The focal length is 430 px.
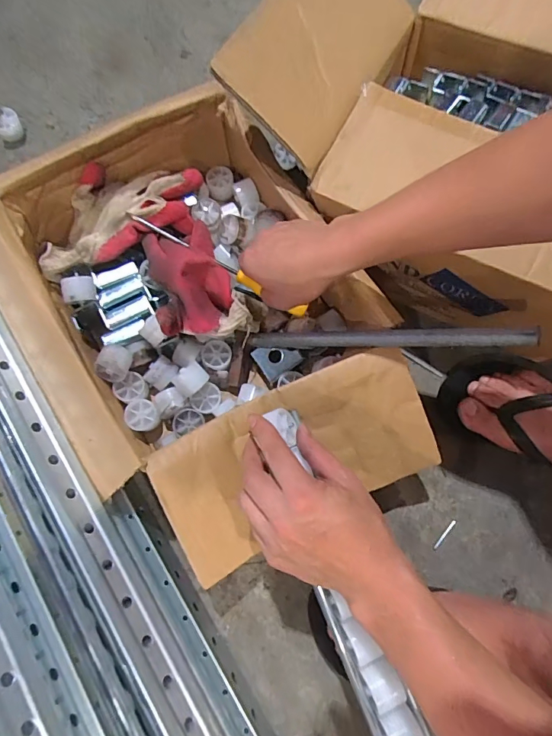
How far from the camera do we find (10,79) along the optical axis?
0.662 metres

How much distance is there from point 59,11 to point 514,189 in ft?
2.718

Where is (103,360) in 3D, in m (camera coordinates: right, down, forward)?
(-0.183, -0.009, 0.455)

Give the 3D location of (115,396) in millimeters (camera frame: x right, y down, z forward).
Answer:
(-178, 32, 477)

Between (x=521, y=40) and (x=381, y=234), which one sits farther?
(x=521, y=40)

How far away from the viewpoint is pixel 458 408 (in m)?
0.489

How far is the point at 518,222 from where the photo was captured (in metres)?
0.284

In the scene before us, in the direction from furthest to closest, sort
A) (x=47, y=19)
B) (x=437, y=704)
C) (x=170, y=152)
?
(x=47, y=19) → (x=170, y=152) → (x=437, y=704)

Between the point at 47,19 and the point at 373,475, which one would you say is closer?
the point at 373,475

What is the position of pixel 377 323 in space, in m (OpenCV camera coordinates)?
(0.099, -0.044, 0.425)

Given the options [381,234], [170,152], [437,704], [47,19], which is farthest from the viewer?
[47,19]

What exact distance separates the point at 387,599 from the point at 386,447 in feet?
0.514

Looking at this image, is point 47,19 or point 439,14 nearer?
point 439,14

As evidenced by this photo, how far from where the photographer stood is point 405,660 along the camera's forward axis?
27.9 cm

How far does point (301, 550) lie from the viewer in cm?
30.8

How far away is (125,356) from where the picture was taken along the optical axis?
462mm

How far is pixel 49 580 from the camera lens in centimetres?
35.8

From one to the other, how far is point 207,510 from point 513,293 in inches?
13.72

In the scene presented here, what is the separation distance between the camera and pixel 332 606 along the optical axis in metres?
0.351

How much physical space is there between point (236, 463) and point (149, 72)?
2.045 feet

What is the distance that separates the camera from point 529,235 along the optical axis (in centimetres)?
29.2

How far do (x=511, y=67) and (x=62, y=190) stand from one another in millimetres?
530

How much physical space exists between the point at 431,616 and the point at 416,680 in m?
0.038
